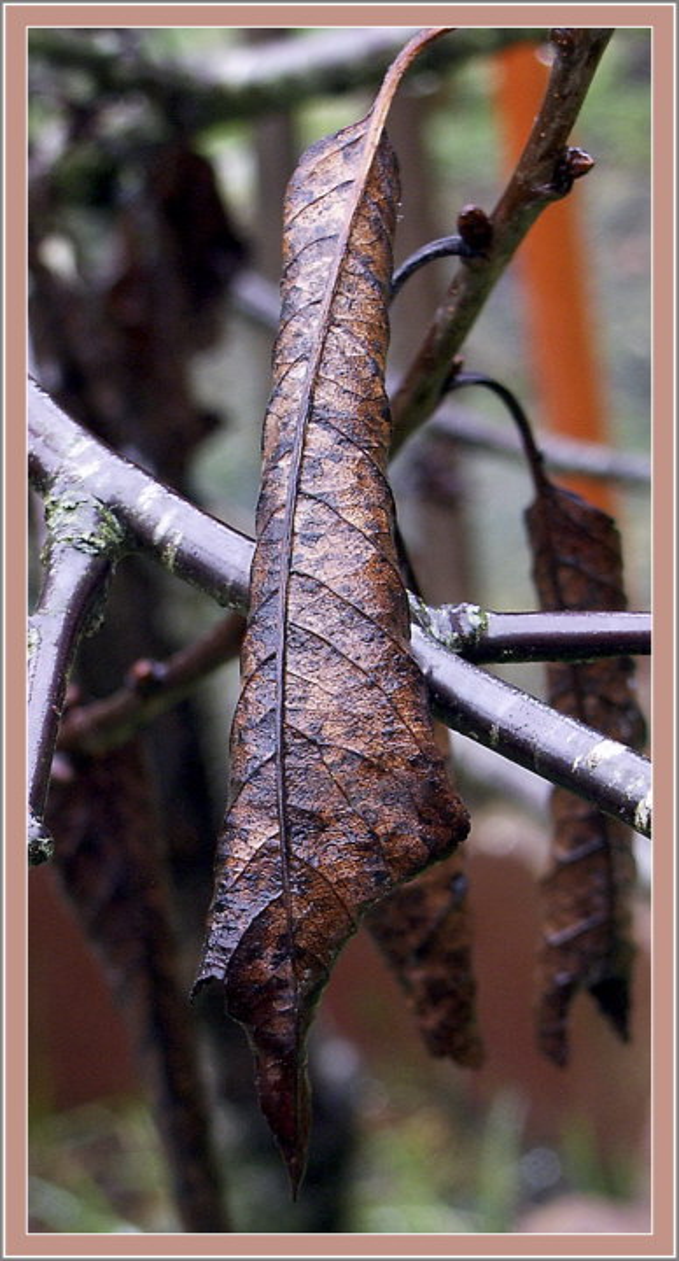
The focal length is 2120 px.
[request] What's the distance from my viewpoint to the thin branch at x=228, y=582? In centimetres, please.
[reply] 18.5 cm from the camera.
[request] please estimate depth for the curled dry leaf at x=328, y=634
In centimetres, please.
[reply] That's 17.7 cm.
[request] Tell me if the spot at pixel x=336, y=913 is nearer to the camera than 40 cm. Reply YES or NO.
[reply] YES.
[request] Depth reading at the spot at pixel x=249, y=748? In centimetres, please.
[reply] Estimated at 17.8 cm.
